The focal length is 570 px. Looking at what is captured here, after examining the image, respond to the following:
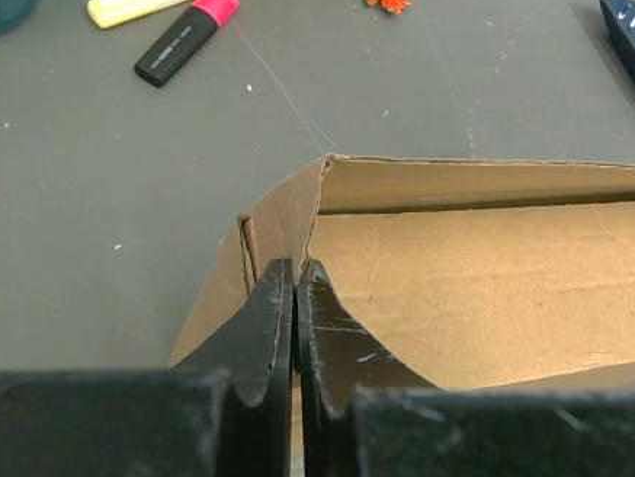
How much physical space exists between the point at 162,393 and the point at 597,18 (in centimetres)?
72.3

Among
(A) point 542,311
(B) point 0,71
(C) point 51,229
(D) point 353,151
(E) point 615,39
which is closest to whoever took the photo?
(A) point 542,311

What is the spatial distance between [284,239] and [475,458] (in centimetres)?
11.5

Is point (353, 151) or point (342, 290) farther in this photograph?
point (353, 151)

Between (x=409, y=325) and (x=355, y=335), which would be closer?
(x=355, y=335)

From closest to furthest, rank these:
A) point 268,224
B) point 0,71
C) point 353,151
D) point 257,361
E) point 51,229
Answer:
point 257,361 < point 268,224 < point 51,229 < point 0,71 < point 353,151

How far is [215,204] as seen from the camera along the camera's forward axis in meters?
0.371

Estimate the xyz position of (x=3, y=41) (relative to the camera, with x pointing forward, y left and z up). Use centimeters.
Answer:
(36.5, 21.3, 13.3)

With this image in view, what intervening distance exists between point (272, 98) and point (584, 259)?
0.279 meters

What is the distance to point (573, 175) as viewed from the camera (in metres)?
0.180

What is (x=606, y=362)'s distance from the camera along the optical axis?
0.187m

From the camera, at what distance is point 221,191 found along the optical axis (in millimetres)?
377

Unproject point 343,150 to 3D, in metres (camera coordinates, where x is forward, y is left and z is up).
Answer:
(0.427, -0.019, 0.067)

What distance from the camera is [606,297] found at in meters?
0.199

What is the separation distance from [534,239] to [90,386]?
18.8 centimetres

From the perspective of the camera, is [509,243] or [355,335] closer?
[355,335]

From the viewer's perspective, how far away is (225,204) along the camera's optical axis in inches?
14.71

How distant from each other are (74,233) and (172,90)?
128 mm

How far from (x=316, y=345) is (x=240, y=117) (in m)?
0.337

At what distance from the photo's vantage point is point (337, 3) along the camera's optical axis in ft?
1.621

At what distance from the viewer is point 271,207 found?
154mm

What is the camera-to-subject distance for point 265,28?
45.1 cm

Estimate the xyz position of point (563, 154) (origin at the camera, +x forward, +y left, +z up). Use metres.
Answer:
(0.509, -0.218, 0.075)
